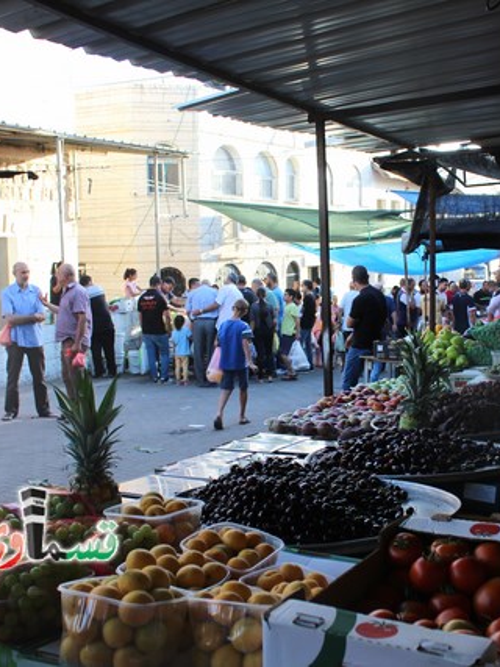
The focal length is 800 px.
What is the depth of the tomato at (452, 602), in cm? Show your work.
Edges: (430, 604), (470, 600)
Actual size ~ 10.8 cm
Size in the image = sqrt((470 - 430)**2 + (604 - 600)**2) = 40 px
Distance from the camera = focal length * actual size / size in the image = 800 * 10.8 / 40 = 216.0 cm
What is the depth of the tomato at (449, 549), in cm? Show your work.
Edges: (430, 550), (469, 550)
Actual size ~ 11.3 cm
Size in the image = 469 - 430 = 39 px
Distance from the camera = focal length * actual size / size in the image = 800 * 11.3 / 39 = 231.8 cm
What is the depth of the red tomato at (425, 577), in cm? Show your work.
Edges: (408, 575), (446, 575)
Actual size ~ 10.6 cm
Size in the image = 446 - 408 = 38 px
Distance from the camera = focal length * actual size / size in the image = 800 * 10.6 / 38 = 223.2 cm
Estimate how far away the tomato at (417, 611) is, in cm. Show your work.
Edges: (398, 613), (431, 613)
Actual size ~ 8.8 cm
Size in the image = 431 - 398 = 33 px
Distance from the camera = focal length * actual size / size in the image = 800 * 8.8 / 33 = 213.3 cm
